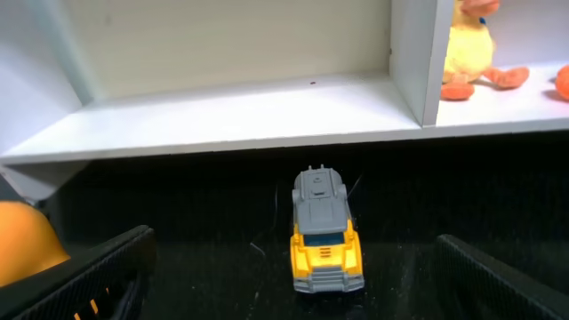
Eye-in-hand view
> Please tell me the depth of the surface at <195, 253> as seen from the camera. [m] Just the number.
0.31
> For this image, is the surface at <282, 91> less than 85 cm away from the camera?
yes
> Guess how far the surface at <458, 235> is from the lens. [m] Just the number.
0.28
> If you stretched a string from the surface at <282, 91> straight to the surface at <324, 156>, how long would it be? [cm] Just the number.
11
